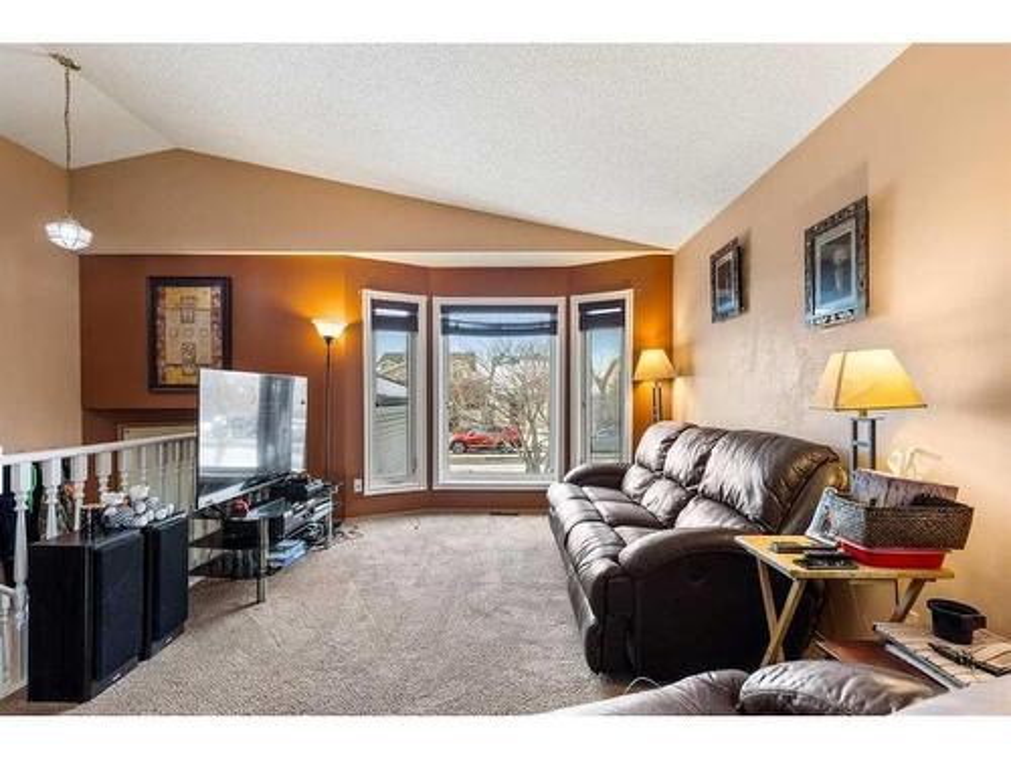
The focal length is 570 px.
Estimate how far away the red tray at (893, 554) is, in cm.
170.7
